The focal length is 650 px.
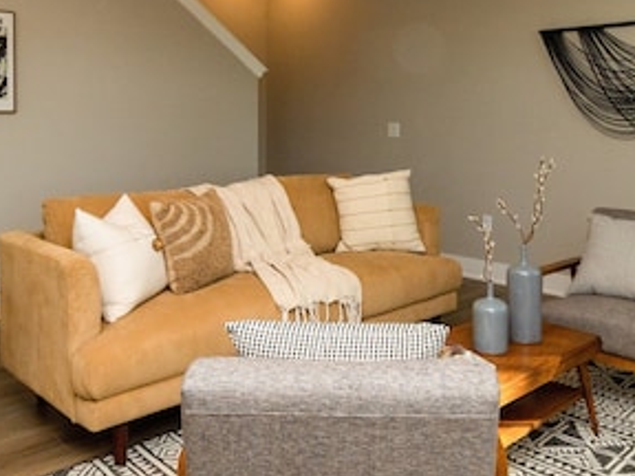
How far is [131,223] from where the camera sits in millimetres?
2849

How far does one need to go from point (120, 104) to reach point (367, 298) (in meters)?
2.66

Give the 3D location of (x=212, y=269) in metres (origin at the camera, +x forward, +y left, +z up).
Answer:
(2.99, 0.46, -0.13)

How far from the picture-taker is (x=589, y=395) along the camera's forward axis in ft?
8.73

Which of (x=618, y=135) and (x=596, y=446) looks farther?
(x=618, y=135)

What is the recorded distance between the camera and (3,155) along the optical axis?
4322 mm

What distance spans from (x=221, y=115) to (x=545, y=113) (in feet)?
8.54

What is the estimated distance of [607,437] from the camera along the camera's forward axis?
265 centimetres

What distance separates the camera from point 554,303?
2.94m

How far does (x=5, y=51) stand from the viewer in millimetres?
4188

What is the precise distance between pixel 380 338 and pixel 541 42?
3.88 meters

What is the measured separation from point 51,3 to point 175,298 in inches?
106

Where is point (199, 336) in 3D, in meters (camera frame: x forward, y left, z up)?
(2.59, 0.44, -0.36)

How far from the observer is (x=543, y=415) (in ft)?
7.98

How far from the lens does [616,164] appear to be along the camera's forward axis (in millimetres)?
4290

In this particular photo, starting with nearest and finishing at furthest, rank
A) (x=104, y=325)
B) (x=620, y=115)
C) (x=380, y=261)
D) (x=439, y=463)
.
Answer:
(x=439, y=463)
(x=104, y=325)
(x=380, y=261)
(x=620, y=115)

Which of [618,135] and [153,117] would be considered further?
[153,117]

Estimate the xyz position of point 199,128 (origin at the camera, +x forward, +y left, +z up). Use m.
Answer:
(5.30, 0.95, 0.91)

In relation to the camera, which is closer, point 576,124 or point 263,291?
point 263,291

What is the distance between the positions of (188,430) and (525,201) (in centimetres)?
405

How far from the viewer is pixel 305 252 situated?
3498 mm

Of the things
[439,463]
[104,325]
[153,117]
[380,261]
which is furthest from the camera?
[153,117]

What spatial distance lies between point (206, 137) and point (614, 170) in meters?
3.13
